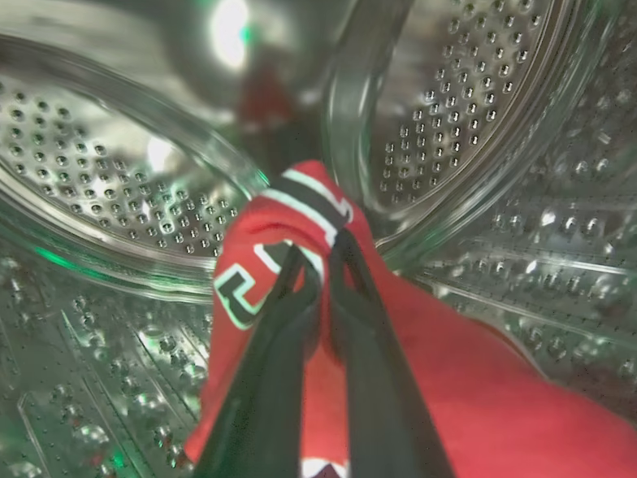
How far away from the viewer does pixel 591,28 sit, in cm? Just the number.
29.5
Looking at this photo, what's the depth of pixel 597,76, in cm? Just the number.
30.2
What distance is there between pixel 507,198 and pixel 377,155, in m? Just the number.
0.129
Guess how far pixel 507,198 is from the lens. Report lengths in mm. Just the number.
370
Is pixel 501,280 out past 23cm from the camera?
yes
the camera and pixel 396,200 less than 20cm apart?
no
